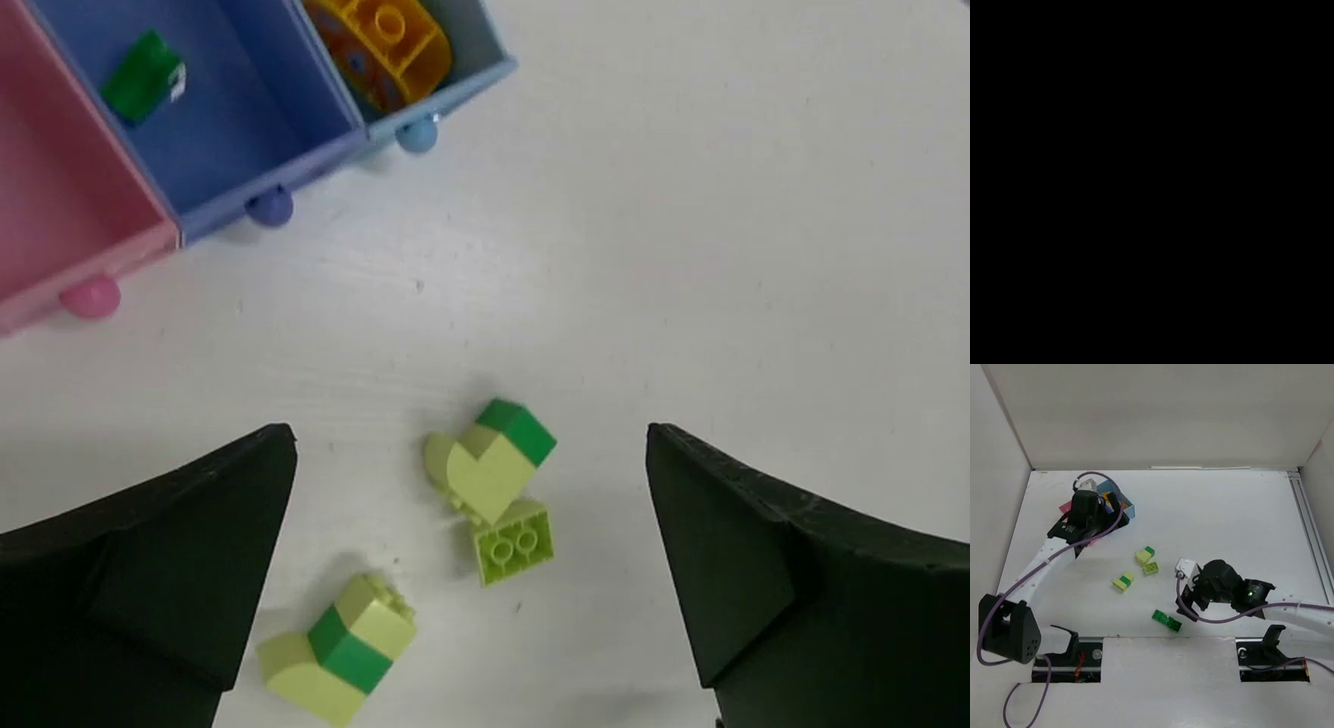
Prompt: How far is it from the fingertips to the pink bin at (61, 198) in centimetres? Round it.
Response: roughly 20 centimeters

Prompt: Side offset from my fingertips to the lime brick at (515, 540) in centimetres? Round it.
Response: right: 2 centimeters

